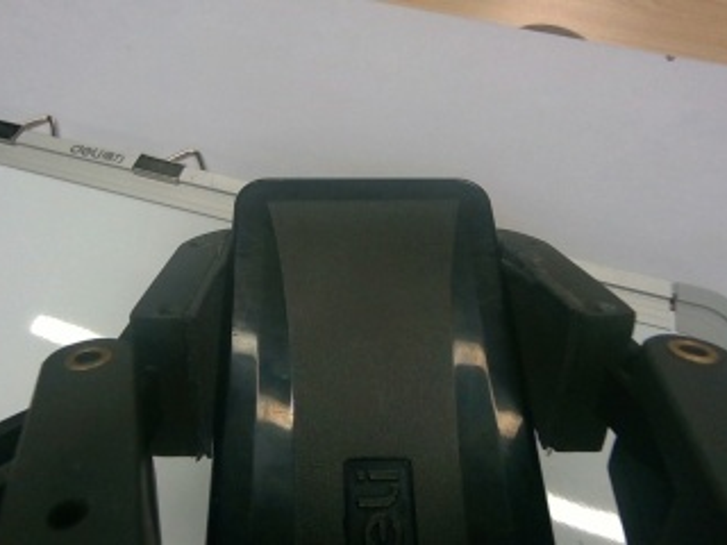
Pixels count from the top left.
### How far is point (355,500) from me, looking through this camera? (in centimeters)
About 6.8 centimeters.

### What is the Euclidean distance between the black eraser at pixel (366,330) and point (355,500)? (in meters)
About 0.026 meters.

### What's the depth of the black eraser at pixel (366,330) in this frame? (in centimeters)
About 8.1 centimeters.

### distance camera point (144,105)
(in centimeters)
About 20.9 centimeters.

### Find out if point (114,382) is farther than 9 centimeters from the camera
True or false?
False.

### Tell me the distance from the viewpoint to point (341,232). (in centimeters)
About 9.0 centimeters.

